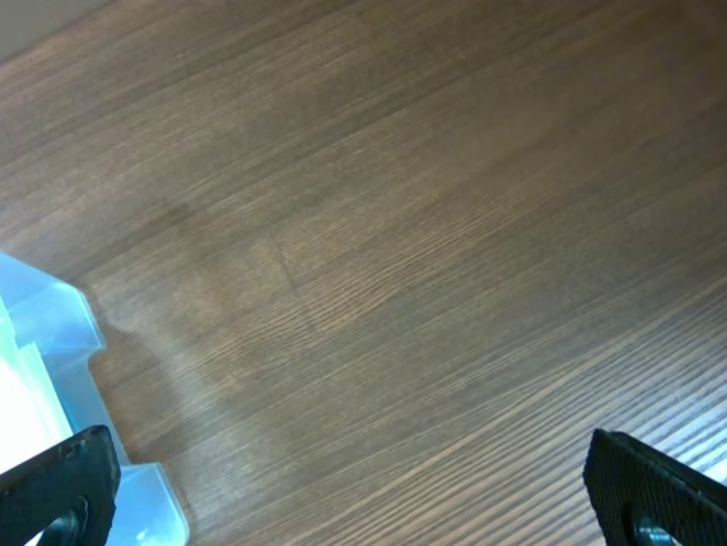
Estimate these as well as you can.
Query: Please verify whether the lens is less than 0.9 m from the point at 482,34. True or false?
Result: true
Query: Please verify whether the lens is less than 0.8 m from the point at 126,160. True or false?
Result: true
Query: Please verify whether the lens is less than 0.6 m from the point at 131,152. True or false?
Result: true
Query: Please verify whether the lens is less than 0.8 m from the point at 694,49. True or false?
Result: true
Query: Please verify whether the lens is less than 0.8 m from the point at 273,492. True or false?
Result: true
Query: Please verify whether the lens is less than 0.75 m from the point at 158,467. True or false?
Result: true
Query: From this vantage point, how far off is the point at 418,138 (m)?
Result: approximately 0.421 m
